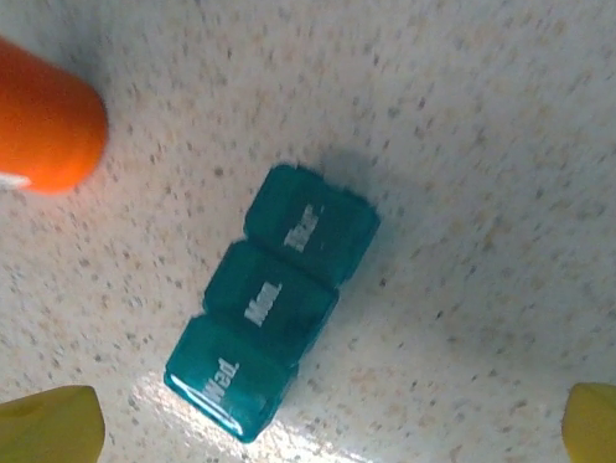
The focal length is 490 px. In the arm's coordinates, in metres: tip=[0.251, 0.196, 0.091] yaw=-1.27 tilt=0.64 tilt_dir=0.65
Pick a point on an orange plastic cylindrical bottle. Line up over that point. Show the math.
Orange plastic cylindrical bottle: at (13, 119)
Where the gripper would land: (386, 358)
Gap right in the picture ≈ -0.116 m
Gap up in the picture ≈ 0.081 m
Picture right, in the arm's axes = (cos(yaw), sin(yaw)) = (cos(-1.27), sin(-1.27)) = (0.296, -0.955)
Picture up, in the arm's axes = (-sin(yaw), cos(yaw)) = (0.955, 0.296)
Move = gap right · picture right + gap up · picture up = -0.116 · (0.296, -0.955) + 0.081 · (0.955, 0.296) = (0.043, 0.135) m
Target = tip + move = (0.251, 0.196) + (0.043, 0.135) = (0.294, 0.331) m
Distance to move = √(0.043² + 0.135²) = 0.142 m
Lined up to begin with (within 0.02 m)? 0.142 ≥ 0.02, so no
